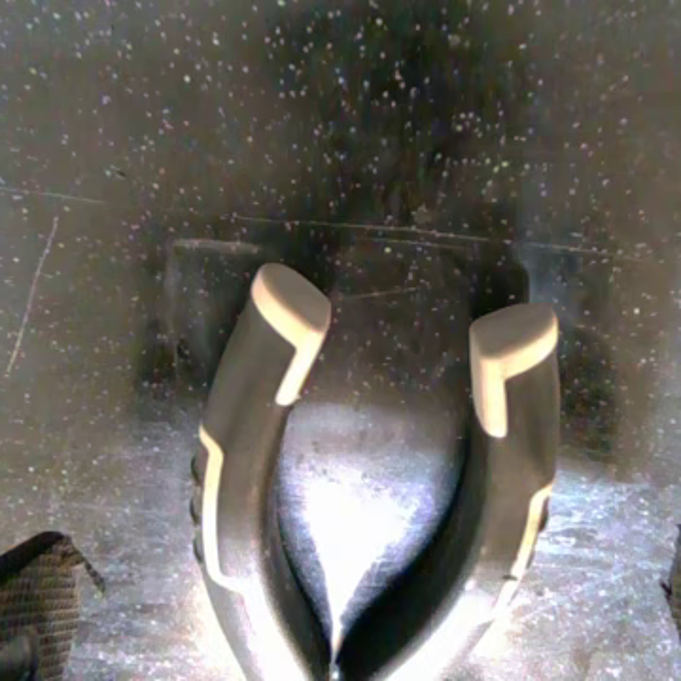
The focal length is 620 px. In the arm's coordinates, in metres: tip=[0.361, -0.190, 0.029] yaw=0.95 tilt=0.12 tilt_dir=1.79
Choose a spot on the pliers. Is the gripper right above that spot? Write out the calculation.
Pliers: at (428, 621)
Where the gripper would land: (357, 508)
Gap right in the image ≈ 0.012 m
Gap up in the image ≈ -0.013 m
Image right, in the arm's axes = (cos(yaw), sin(yaw)) = (cos(0.95), sin(0.95)) = (0.582, 0.813)
Image up, in the arm's axes = (-sin(yaw), cos(yaw)) = (-0.813, 0.582)
Move = gap right * image right + gap up * image up = 0.012 * (0.582, 0.813) + (-0.013) * (-0.813, 0.582) = (0.018, 0.002) m
New position = tip + move = (0.361, -0.190) + (0.018, 0.002) = (0.379, -0.188) m
Length of the move = sqrt(0.018^2 + 0.002^2) = 0.018 m
Lined up (within 0.02 m)? 0.018 < 0.02, so yes
